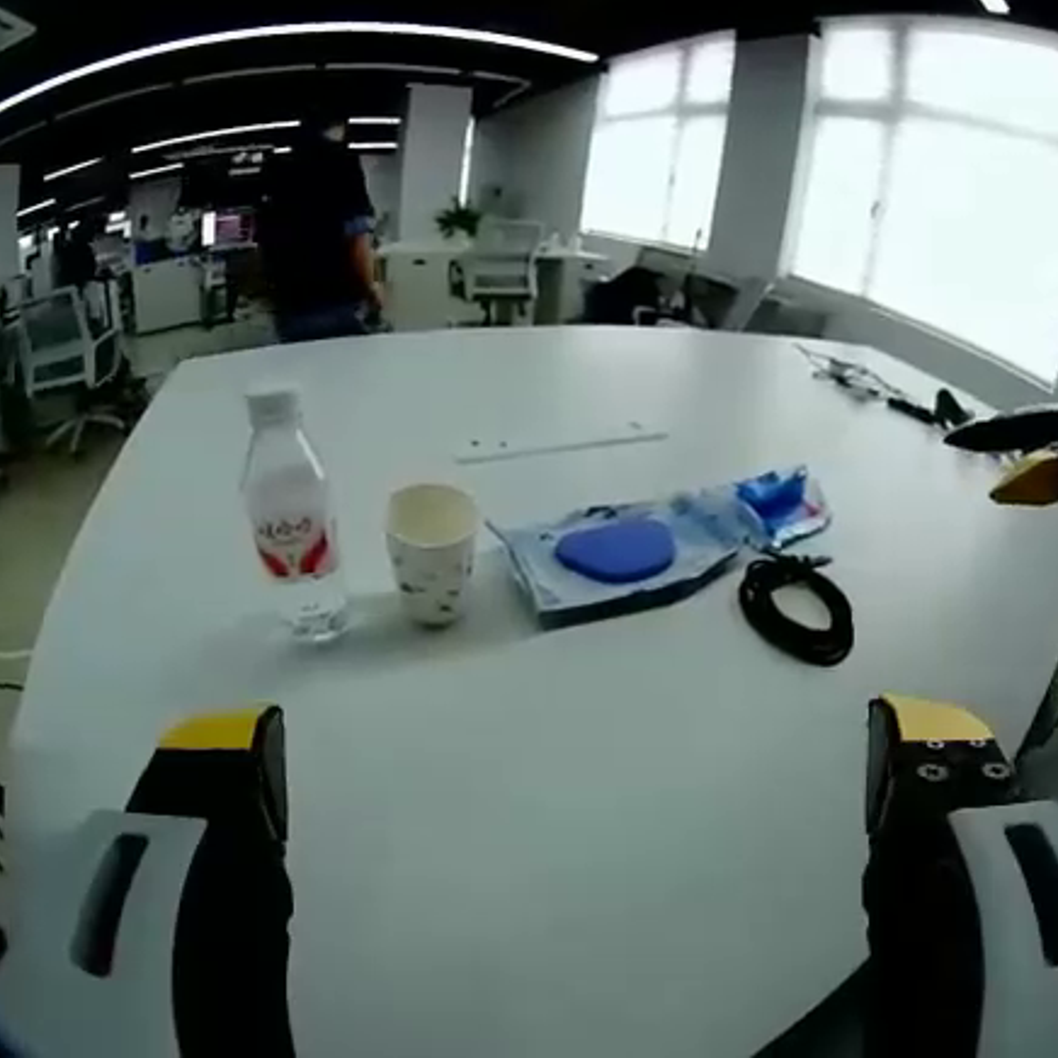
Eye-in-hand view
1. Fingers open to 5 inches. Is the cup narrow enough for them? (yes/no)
Yes
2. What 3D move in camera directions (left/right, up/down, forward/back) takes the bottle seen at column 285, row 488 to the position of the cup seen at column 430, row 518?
2.3 inches to the right / 0.8 inches down / 4.1 inches forward
